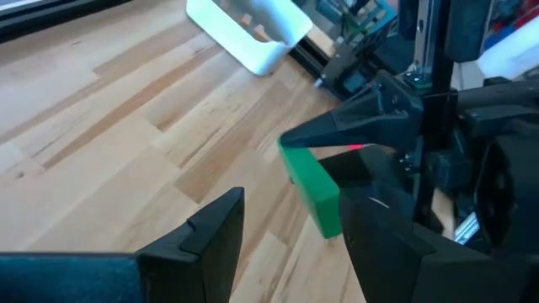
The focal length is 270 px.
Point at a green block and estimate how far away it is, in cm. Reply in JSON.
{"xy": [317, 186], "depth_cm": 15.2}
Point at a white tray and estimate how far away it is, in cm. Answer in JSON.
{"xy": [275, 13], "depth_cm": 52.8}
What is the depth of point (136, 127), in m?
0.33
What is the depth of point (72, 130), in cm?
29.0
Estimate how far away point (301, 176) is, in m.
0.16
